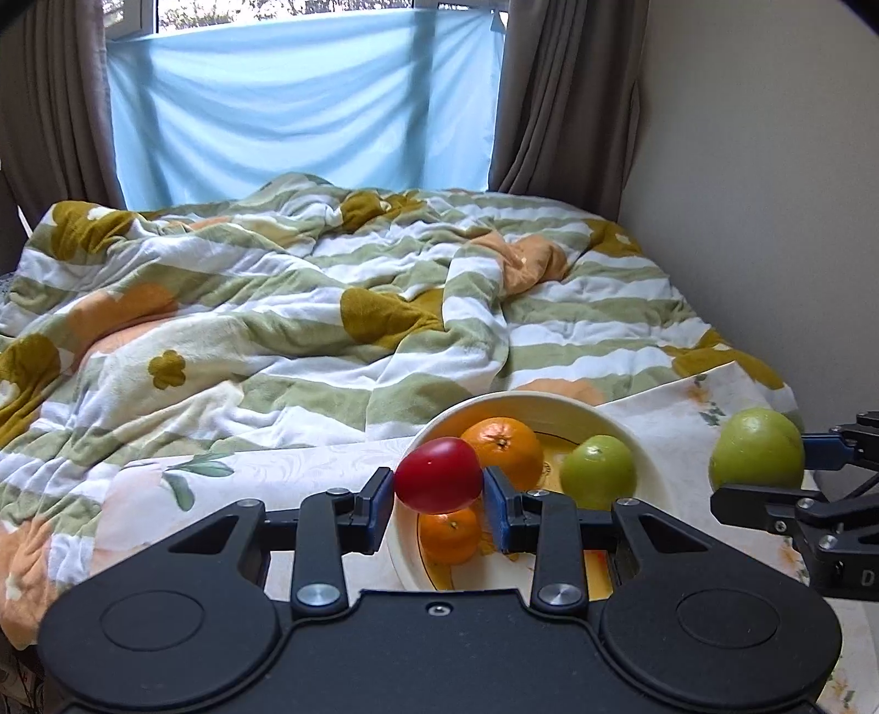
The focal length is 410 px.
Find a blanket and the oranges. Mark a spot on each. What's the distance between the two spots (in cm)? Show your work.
Blanket: pixel (275, 308), depth ≈ 61.8 cm
Oranges: pixel (503, 444), depth ≈ 24.1 cm
Difference across the image ≈ 34.1 cm
Depth difference = 61.8 - 24.1 = 37.7 cm
Straight-line distance = √(difference across the image² + depth difference²) = √(34.1² + 37.7²) = 50.8 cm
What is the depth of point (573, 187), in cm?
122.1
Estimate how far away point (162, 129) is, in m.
0.899
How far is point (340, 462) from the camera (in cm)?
28.9
